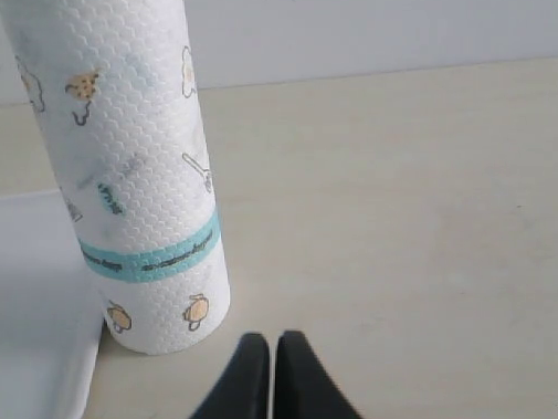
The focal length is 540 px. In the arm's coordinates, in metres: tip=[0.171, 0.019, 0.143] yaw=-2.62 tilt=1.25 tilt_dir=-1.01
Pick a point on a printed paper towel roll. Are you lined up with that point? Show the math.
Printed paper towel roll: at (103, 49)
Where the gripper would land if it went straight down: below the image
Offset right in the image ≈ -0.070 m
Offset up in the image ≈ 0.153 m
Image right, in the arm's axes = (cos(yaw), sin(yaw)) = (cos(-2.62), sin(-2.62)) = (-0.867, -0.498)
Image up, in the arm's axes = (-sin(yaw), cos(yaw)) = (0.498, -0.867)
Move = offset right × image right + offset up × image up = -0.070 × (-0.867, -0.498) + 0.153 × (0.498, -0.867) = (0.137, -0.098) m
Goal = tip + move = (0.171, 0.019) + (0.137, -0.098) = (0.308, -0.079) m
Distance to move = √(0.137² + (-0.098)²) = 0.168 m
Lined up (within 0.02 m)? 0.168 ≥ 0.02, so no
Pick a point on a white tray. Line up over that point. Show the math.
White tray: at (14, 320)
Where the gripper would land if it went straight down: below the image
Offset right in the image ≈ -0.197 m
Offset up in the image ≈ 0.180 m
Image right, in the arm's axes = (cos(yaw), sin(yaw)) = (cos(-2.62), sin(-2.62)) = (-0.867, -0.498)
Image up, in the arm's axes = (-sin(yaw), cos(yaw)) = (0.498, -0.867)
Move = offset right × image right + offset up × image up = -0.197 × (-0.867, -0.498) + 0.180 × (0.498, -0.867) = (0.260, -0.058) m
Goal = tip + move = (0.171, 0.019) + (0.260, -0.058) = (0.431, -0.039) m
Distance to move = √(0.260² + (-0.058)²) = 0.266 m
Lined up to begin with (within 0.02 m)? 0.266 ≥ 0.02, so no
